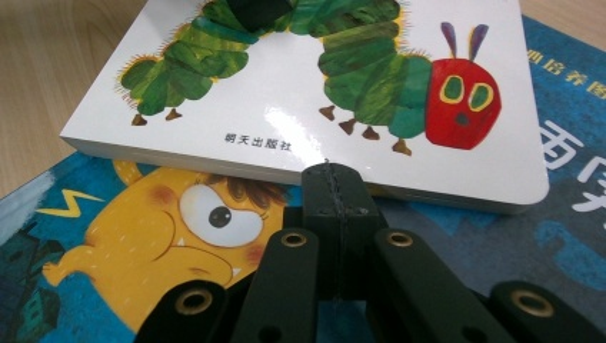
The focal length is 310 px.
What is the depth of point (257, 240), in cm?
11.0
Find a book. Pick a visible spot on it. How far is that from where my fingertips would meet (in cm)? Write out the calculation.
Where the fingertips would meet: pixel (326, 189), depth ≈ 11.2 cm
Book: pixel (369, 92), depth ≈ 10.4 cm
Forward = object depth - fingertip depth = 10.4 - 11.2 = -0.8 cm
Right of the fingertips ≈ 1.4 cm
Down from the fingertips ≈ -3.3 cm
Distance = sqrt(forward^2 + right^2 + down^2) = sqrt((-0.8)^2 + 1.4^2 + (-3.3)^2) = 3.7 cm
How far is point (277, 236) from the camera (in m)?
0.07
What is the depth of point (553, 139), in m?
0.12
